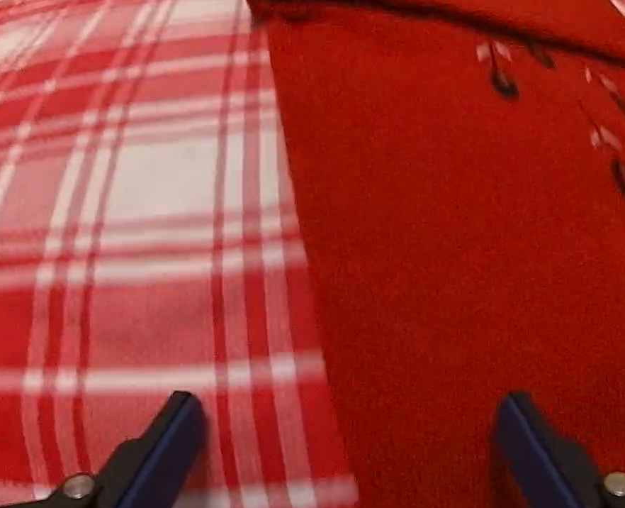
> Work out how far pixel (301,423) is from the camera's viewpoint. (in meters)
~0.118 meters
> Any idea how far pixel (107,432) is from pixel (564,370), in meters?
~0.147 meters
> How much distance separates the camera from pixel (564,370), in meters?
~0.122 meters
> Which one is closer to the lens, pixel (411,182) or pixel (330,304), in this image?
Pixel (330,304)
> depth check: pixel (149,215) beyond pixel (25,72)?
No
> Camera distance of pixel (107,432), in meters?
~0.112 meters
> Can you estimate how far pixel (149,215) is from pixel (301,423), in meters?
~0.093 meters
